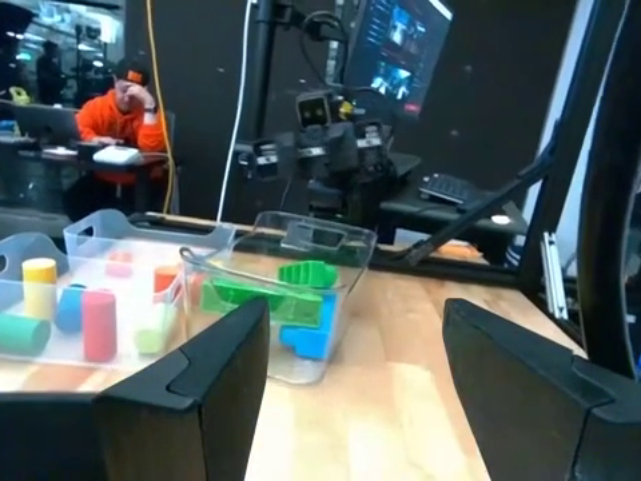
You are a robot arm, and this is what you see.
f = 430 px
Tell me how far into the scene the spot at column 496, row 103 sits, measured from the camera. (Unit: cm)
324.5

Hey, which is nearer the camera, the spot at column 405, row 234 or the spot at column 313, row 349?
spot at column 313, row 349

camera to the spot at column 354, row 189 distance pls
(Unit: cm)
72.5

